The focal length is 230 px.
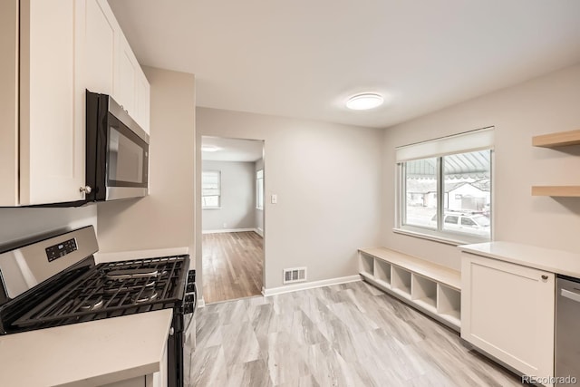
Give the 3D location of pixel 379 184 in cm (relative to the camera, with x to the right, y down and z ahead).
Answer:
(146, -15, 382)

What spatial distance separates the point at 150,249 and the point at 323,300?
6.83ft

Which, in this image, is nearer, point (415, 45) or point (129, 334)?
point (129, 334)

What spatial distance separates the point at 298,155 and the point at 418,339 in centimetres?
245

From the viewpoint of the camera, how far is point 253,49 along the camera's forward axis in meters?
1.70

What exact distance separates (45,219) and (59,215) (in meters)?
0.12

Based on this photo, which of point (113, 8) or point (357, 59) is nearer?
point (113, 8)

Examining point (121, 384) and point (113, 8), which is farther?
point (113, 8)

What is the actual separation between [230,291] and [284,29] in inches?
121

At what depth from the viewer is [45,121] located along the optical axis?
2.19ft

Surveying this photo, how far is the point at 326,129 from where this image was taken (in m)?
3.45

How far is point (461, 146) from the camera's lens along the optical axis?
8.77ft

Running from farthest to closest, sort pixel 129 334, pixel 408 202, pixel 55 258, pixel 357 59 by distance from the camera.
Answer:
1. pixel 408 202
2. pixel 357 59
3. pixel 55 258
4. pixel 129 334

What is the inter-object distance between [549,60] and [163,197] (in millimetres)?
3254

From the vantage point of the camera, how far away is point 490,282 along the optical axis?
186 centimetres

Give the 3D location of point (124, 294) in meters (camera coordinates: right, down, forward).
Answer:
(-0.81, 0.49, 1.15)

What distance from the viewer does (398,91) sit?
2389 millimetres

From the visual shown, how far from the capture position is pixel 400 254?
337cm

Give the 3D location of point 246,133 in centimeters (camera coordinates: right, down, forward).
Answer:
(-55, -77, 301)

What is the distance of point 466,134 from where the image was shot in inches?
103

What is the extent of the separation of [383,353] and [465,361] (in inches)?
25.1

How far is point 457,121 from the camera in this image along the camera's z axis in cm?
270

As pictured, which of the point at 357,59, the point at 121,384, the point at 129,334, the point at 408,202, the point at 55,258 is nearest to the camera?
the point at 121,384
